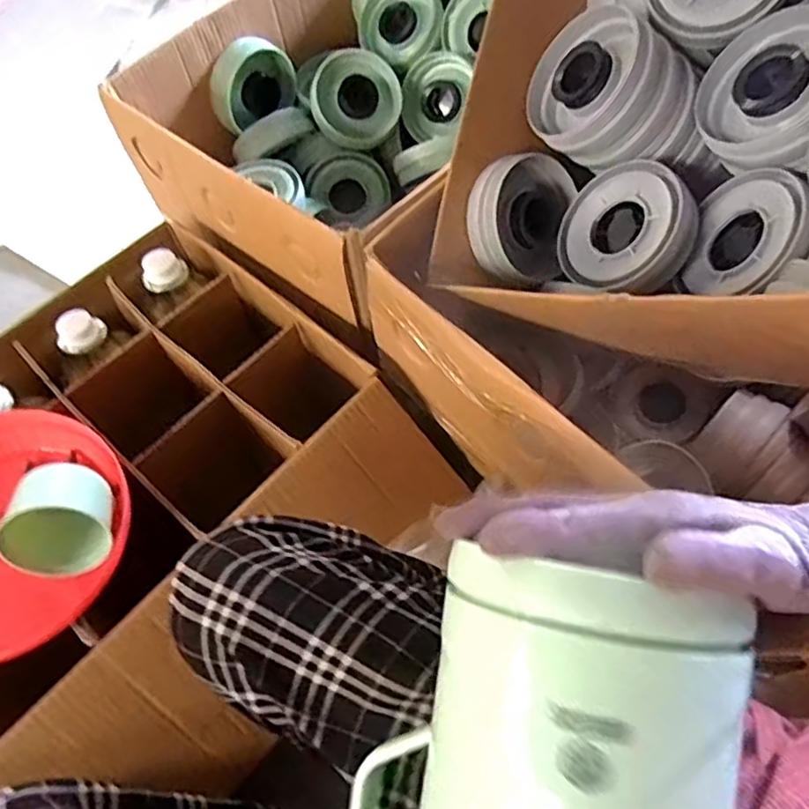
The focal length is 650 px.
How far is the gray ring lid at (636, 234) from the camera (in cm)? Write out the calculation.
Endpoints: (559, 228), (699, 228)
Actual size ~ 14.3 cm
Size in pixels = 699 - 559 = 140 px
Depth = focal length * actual size / size in pixels = 650 * 14.3 / 140 = 66.4 cm
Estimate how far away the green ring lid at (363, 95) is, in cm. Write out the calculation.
Endpoints: (357, 47), (357, 151)
Actual size ~ 15.8 cm
Size in pixels = 151 - 47 = 104 px
Depth = focal length * actual size / size in pixels = 650 * 15.8 / 104 = 98.8 cm
